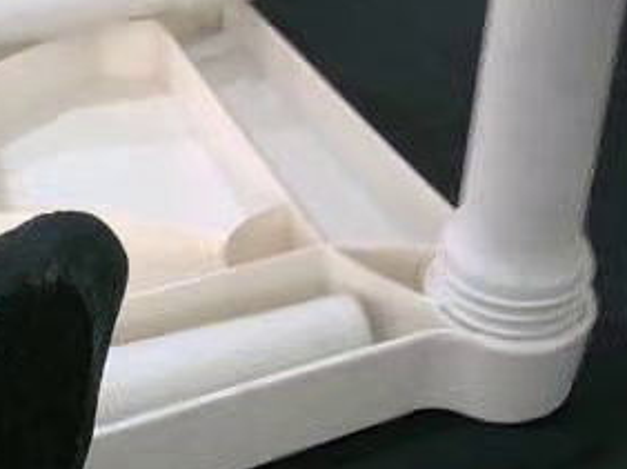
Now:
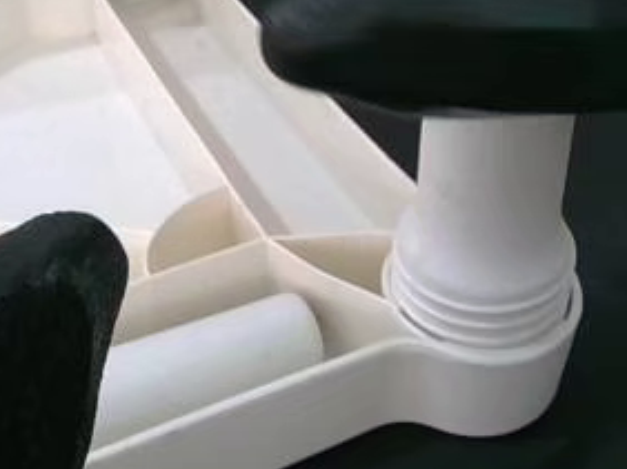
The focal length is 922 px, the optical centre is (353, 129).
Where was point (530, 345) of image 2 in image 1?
[550, 339]
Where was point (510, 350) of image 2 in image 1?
[533, 341]
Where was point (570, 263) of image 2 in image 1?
[588, 272]
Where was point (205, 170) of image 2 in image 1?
[268, 189]
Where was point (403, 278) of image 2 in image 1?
[443, 279]
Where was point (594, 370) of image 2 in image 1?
[604, 377]
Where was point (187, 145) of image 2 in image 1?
[252, 168]
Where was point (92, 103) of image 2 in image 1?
[163, 132]
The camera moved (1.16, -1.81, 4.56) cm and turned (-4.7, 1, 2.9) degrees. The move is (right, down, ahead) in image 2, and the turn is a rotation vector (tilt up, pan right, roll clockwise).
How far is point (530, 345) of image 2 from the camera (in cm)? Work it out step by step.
Match in image 1: (550, 339)
Lens distortion: small
Without the rotation = (550, 339) rotated by (4.7, -1, -2.9) degrees = (539, 251)
Shift in y = 251 − 345 = -94 px
Pixels from centre = 251 − 129 = 122 px
Depth = (focal length × move down − pixels from centre × move ahead) ÷ shift = (922 × (-1.81) − 122 × 4.56) ÷ (-94) = (-1668.82 − 556.32) ÷ (-94) = -2225.14 ÷ (-94) = 23.7 cm
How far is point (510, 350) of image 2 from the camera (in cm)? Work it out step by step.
Match in image 1: (533, 341)
Lens distortion: small
Without the rotation = (533, 341) rotated by (4.7, -1, -2.9) degrees = (522, 253)
Shift in y = 253 − 350 = -97 px
Pixels from centre = 253 − 129 = 124 px
Depth = (focal length × move down − pixels from centre × move ahead) ÷ shift = (922 × (-1.81) − 124 × 4.56) ÷ (-97) = (-1668.82 − 565.44) ÷ (-97) = -2234.26 ÷ (-97) = 23.0 cm
